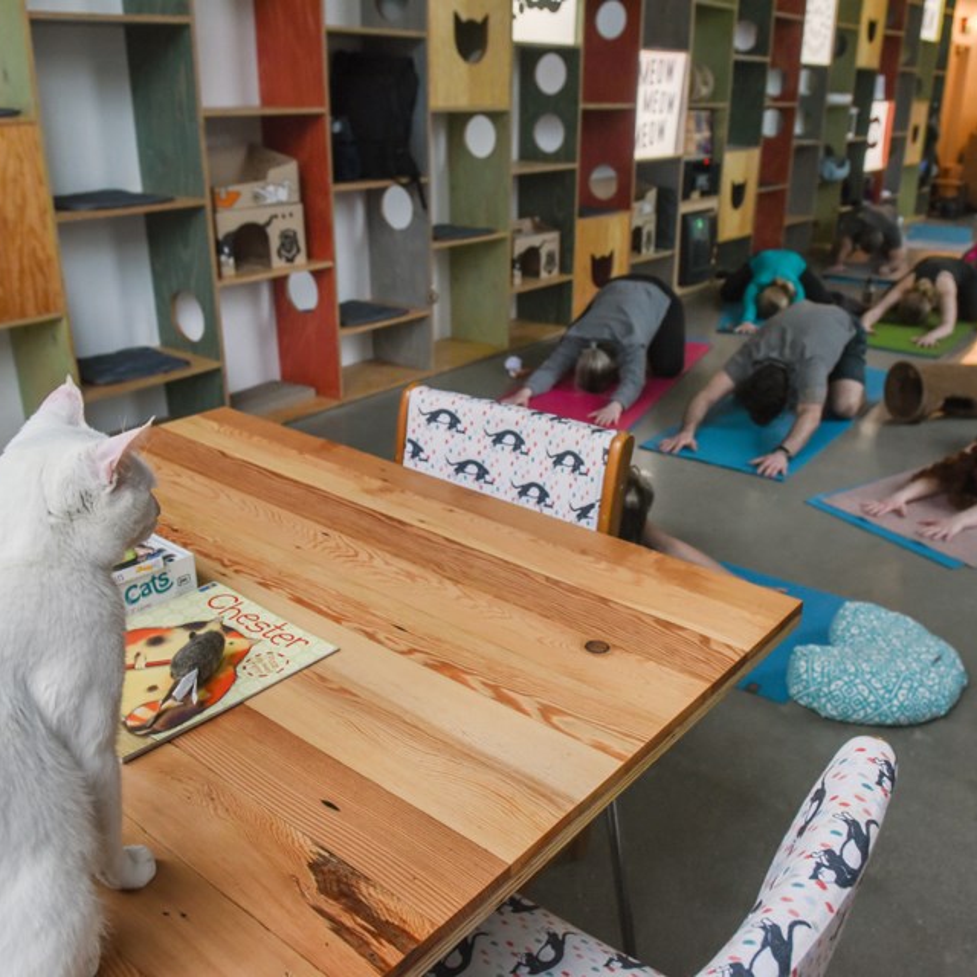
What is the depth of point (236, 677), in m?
1.11
